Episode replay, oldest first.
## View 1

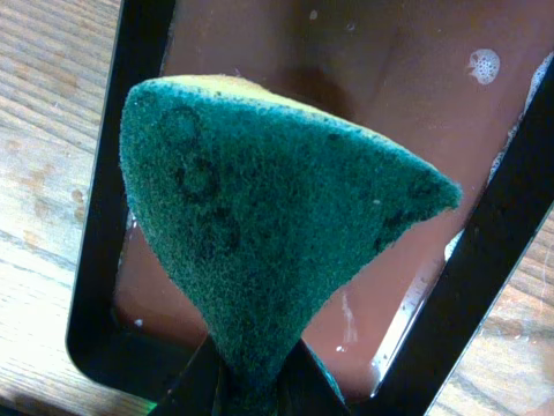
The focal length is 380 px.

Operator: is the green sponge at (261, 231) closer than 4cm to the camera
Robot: no
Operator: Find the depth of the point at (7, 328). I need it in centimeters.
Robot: ~23.9cm
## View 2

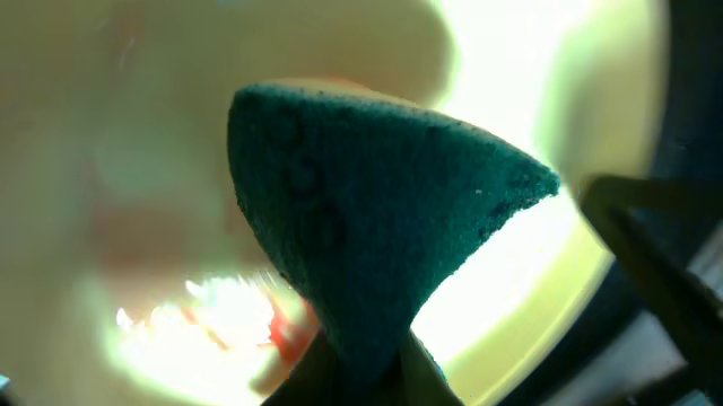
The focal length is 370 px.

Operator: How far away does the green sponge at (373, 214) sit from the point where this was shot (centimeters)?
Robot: ~7.0cm
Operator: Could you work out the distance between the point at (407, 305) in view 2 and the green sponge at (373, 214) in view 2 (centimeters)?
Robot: ~2.0cm
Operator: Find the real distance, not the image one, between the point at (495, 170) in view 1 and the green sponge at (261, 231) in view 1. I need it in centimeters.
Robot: ~16.8cm
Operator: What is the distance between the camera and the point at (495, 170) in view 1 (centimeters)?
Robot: ~19.1cm
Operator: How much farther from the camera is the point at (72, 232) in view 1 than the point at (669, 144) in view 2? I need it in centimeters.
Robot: 3.5cm
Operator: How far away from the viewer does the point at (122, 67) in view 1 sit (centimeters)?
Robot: ~15.6cm
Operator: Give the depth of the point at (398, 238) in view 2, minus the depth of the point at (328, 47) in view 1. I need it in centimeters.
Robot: -10.7cm
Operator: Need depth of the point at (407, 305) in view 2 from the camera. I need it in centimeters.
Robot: ~7.3cm
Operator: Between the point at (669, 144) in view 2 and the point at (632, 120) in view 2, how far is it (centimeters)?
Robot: ~4.1cm
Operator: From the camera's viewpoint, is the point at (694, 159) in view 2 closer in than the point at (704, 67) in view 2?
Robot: no
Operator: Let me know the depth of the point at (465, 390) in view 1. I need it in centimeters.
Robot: ~23.9cm
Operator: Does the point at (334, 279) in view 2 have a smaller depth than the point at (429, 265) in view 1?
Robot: yes
